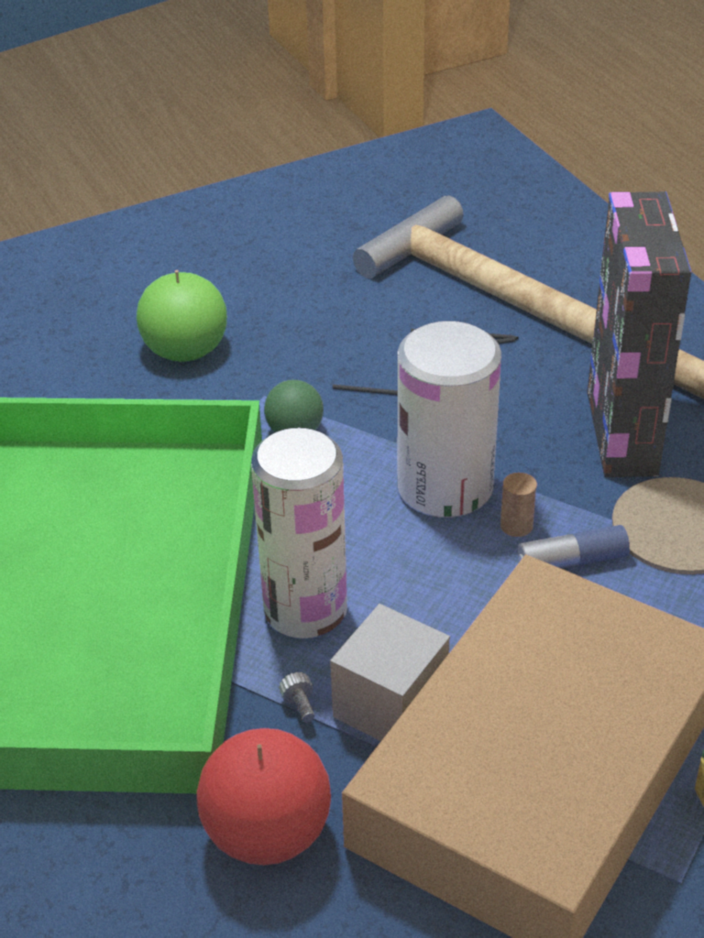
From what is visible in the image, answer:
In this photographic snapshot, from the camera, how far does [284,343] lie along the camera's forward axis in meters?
1.158

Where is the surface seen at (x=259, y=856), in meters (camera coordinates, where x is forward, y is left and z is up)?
(0.775, 0.048, -0.203)

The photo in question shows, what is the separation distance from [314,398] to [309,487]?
0.219m

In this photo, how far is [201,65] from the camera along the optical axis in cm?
313.1

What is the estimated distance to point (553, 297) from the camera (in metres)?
1.155

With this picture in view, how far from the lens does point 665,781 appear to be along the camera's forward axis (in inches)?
32.28

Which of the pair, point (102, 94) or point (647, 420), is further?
point (102, 94)

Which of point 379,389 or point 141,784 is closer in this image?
point 141,784

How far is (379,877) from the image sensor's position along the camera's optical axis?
799mm

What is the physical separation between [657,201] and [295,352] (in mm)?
311

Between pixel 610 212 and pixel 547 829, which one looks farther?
pixel 610 212

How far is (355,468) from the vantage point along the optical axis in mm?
1044

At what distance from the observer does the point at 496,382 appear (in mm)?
945

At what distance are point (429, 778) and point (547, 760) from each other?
64 mm

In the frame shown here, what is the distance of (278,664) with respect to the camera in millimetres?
911

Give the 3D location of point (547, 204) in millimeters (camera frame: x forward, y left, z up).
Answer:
(1302, -172, 233)

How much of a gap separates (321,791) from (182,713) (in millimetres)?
131

